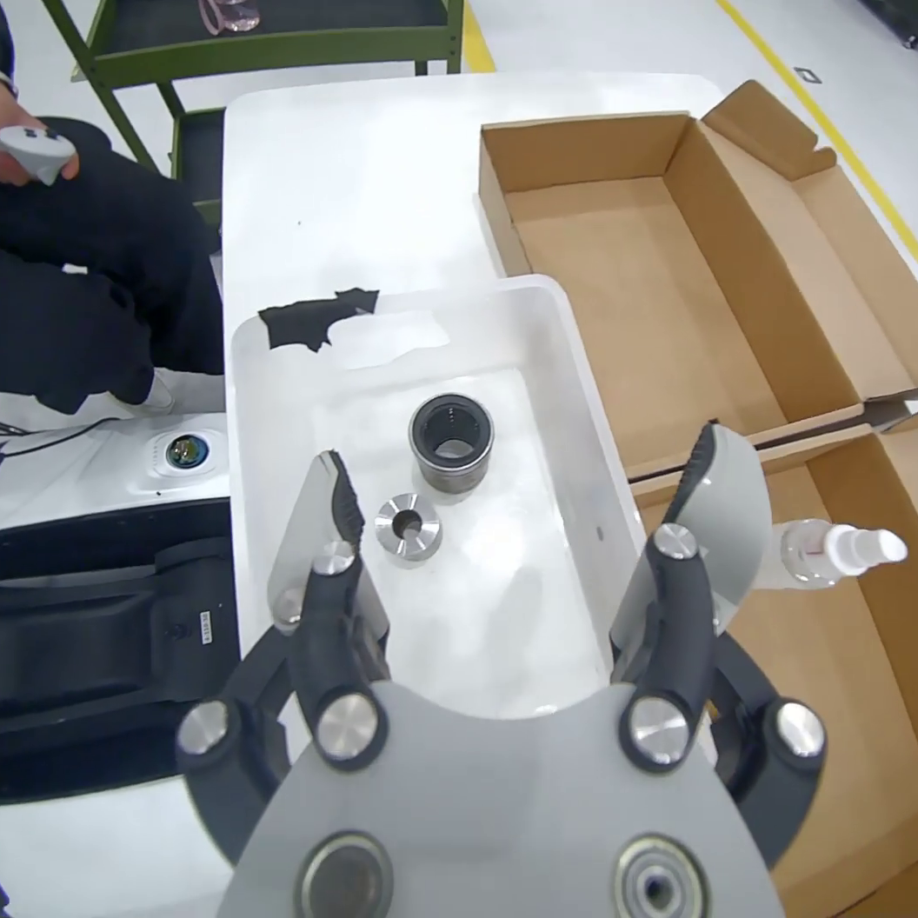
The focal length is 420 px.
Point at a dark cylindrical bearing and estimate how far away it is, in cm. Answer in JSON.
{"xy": [449, 429], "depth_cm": 28.8}
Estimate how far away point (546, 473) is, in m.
0.319
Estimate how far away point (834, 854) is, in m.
0.246
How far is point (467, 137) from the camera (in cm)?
43.2
